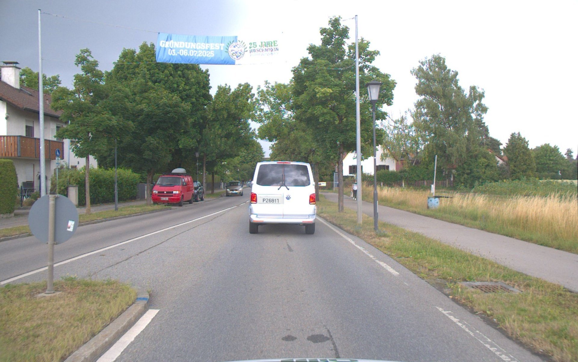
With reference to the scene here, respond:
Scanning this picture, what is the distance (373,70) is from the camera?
21.7 m

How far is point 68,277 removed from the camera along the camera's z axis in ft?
22.0

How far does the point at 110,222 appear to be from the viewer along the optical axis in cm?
1871

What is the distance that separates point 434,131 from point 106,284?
6191 cm

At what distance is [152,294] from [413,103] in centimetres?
6729

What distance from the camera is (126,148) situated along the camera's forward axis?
82.1 feet

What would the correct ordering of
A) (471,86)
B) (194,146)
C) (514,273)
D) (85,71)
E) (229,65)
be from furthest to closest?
(471,86), (194,146), (85,71), (229,65), (514,273)

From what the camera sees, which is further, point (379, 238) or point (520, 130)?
point (520, 130)

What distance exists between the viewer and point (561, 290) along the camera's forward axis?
6847 mm

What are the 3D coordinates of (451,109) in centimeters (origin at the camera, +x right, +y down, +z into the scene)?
(2066, -857, 6378)

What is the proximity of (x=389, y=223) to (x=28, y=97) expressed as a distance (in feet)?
94.3

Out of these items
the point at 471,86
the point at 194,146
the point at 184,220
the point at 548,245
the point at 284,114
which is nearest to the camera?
the point at 548,245

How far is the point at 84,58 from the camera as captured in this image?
772 inches

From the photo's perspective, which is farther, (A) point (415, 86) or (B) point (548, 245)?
(A) point (415, 86)

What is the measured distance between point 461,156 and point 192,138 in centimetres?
3671

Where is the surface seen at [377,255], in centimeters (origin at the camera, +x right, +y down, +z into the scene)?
(170, 150, 995)

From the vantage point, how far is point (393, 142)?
224 ft

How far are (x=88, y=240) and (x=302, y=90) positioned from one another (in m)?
11.6

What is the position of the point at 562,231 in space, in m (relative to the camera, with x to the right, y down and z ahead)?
(6.98, 1.31, 12.61)

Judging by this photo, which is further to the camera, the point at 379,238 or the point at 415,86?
the point at 415,86

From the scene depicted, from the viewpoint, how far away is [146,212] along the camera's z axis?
23.9 meters

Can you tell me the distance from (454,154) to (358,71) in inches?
1748

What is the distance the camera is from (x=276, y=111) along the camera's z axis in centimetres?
3235
